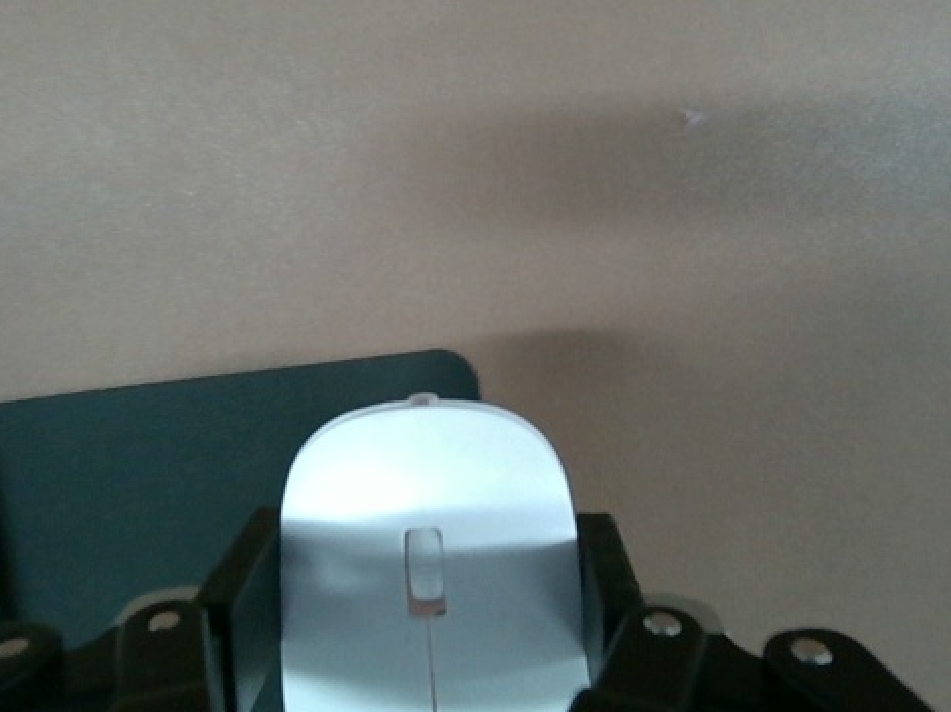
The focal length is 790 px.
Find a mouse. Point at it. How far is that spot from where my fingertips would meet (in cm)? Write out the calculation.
Where the fingertips would meet: at (432, 576), depth ≈ 16.4 cm
Mouse: at (431, 595), depth ≈ 13.5 cm
Ahead = object depth − fingertip depth = 13.5 − 16.4 = -2.9 cm
Right of the fingertips ≈ 0.2 cm
Down from the fingertips ≈ -0.8 cm
Distance = √(ahead² + right² + down²) = √((-2.9)² + 0.2² + (-0.8)²) = 3.0 cm
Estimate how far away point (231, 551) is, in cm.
14.0
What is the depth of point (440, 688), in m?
0.136
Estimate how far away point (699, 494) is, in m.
0.227
